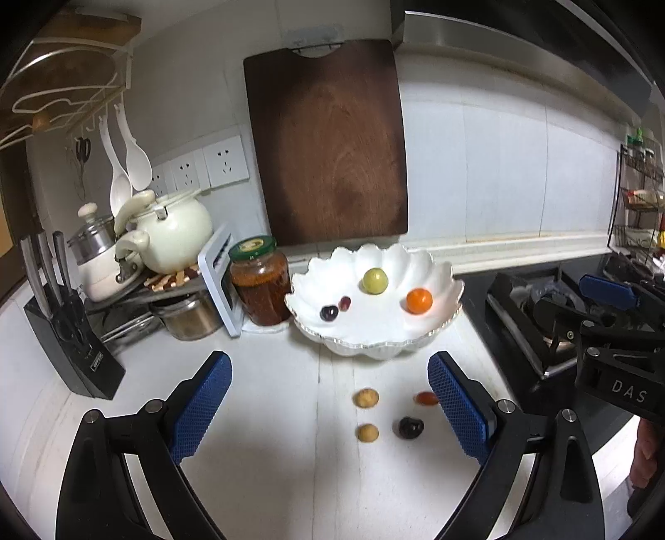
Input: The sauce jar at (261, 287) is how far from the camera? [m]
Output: It's 0.396 m away.
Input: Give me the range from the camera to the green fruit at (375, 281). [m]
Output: Approximately 0.457 m.
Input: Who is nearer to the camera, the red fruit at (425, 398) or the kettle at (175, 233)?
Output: Closer: the red fruit
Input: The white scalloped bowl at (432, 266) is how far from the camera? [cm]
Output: About 44.6 cm from the camera.
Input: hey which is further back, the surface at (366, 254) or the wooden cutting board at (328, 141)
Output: the surface at (366, 254)
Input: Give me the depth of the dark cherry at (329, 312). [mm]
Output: That's 420 mm.
